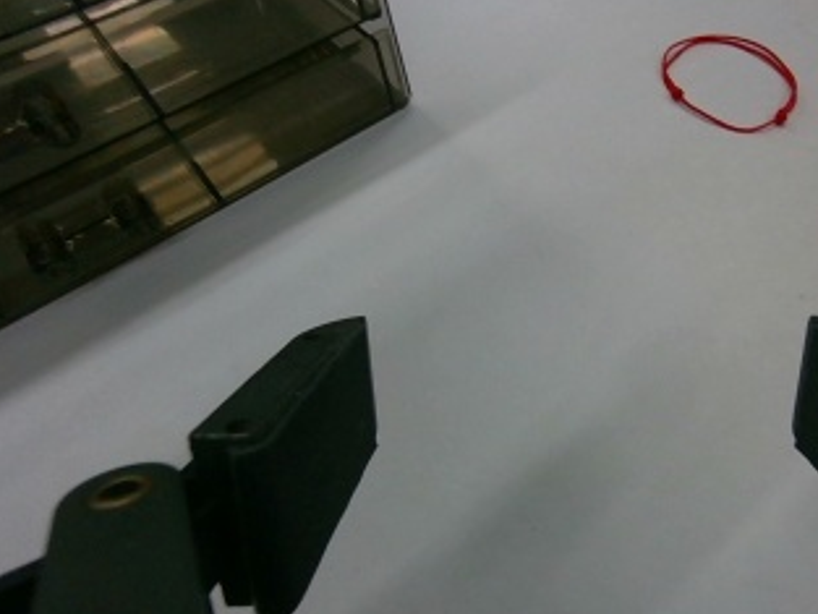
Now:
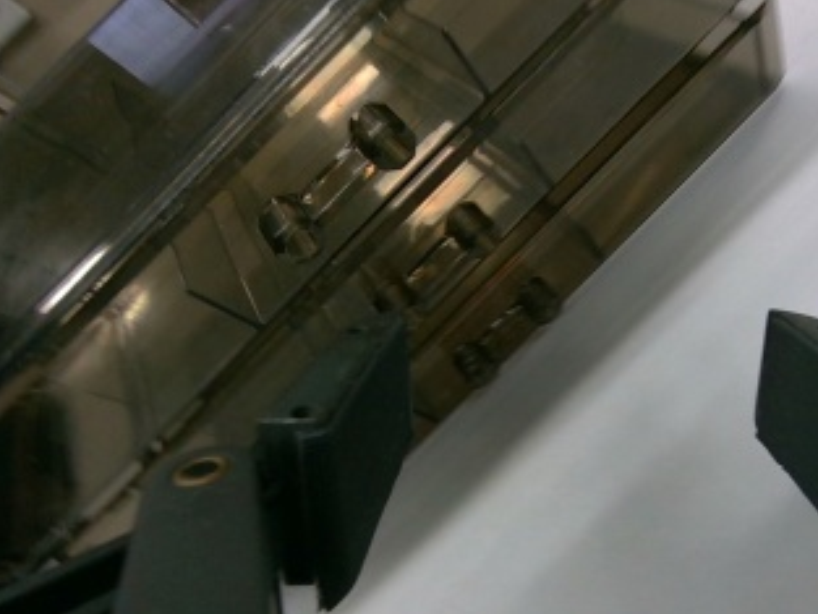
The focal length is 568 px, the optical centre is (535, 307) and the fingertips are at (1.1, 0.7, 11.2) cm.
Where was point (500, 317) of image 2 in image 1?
[96, 223]
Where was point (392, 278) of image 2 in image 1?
out of view
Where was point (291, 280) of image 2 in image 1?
out of view
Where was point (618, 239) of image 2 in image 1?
[244, 189]
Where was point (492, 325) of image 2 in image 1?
[84, 227]
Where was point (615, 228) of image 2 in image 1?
[240, 178]
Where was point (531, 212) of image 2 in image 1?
[144, 129]
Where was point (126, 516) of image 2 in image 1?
out of view
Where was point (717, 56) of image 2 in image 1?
[344, 53]
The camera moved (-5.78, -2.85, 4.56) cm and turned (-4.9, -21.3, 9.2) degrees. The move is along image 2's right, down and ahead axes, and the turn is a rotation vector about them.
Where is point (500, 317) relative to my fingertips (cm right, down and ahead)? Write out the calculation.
In image 1: (96, 223)
Lens distortion: small
Corrected for the turn = (96, 223) rotated by (4.9, 21.3, -9.2) degrees = (355, 237)
Disparity in x = 355 − 500 = -145 px
Pixels from centre = 355 − 535 = -180 px
Depth = (focal length × move right − pixels from centre × move ahead) ÷ disparity = (568 × (-5.78) − (-180) × 4.56) ÷ (-145) = (-3283.04 − (-820.8)) ÷ (-145) = -2462.24 ÷ (-145) = 17.0 cm
Right of the camera = (x − centre x) × depth ÷ focal length = (500 − 535) × 17.0 ÷ 568 = -1.0 cm
Down from the camera = (y − centre y) × depth ÷ focal length = (317 − 307) × 17.0 ÷ 568 = 0.3 cm
Offset = (right, down, depth) − fingertips = (-1.0, 0.3, 17.0) − (1.1, 0.7, 11.2) = (-2.1, -0.4, 5.8) cm
If I closed now, would that point be between the fingertips? no
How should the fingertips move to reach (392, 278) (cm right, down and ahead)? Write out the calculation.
In image 1: out of view, so can't triangulate
Estimated depth ≈ 13.6 cm
Right of the camera = (x − centre x) × depth ÷ focal length = (392 − 535) × 13.6 ÷ 568 = -3.4 cm
Down from the camera = (y − centre y) × depth ÷ focal length = (278 − 307) × 13.6 ÷ 568 = -0.7 cm
Offset = (right, down, depth) − fingertips = (-3.4, -0.7, 13.6) − (1.1, 0.7, 11.2) = (-4.5, -1.4, 2.4) cm
If I closed now, would that point be between the fingertips? no
